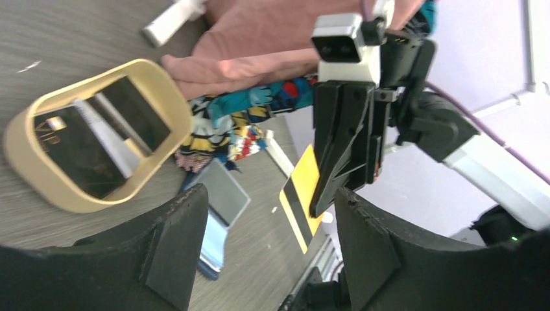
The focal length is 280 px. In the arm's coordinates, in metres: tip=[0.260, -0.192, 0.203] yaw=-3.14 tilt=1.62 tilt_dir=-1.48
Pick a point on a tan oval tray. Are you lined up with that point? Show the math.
Tan oval tray: pixel (31, 162)
Spot straight below the gripper: (61, 268)
Error right in the image ≈ -0.066 m
Error up in the image ≈ 0.046 m
Image right, in the arm's axes = (cos(yaw), sin(yaw)) = (cos(-3.14), sin(-3.14)) = (-1.000, -0.002)
Image up, in the arm's axes = (-sin(yaw), cos(yaw)) = (0.002, -1.000)
Move = error right * image right + error up * image up = -0.066 * (-1.000, -0.002) + 0.046 * (0.002, -1.000) = (0.066, -0.046) m
Goal = tip + move = (0.260, -0.192) + (0.066, -0.046) = (0.326, -0.238) m
Length of the move = sqrt(0.066^2 + (-0.046)^2) = 0.080 m
Lined up (within 0.02 m)? 0.080 >= 0.02, so no
